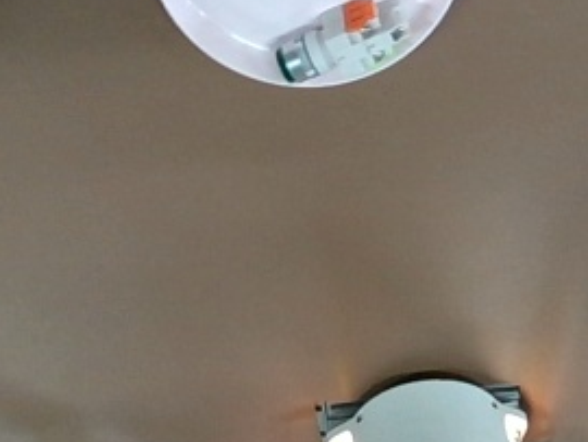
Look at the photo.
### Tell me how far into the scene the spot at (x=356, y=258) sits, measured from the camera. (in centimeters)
66.5 cm

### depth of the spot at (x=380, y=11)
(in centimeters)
51.3 cm

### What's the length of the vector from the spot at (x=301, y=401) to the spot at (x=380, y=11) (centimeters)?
40.2 cm

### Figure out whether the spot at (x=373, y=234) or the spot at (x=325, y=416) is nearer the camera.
the spot at (x=373, y=234)

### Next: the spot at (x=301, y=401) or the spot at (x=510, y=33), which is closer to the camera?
the spot at (x=510, y=33)

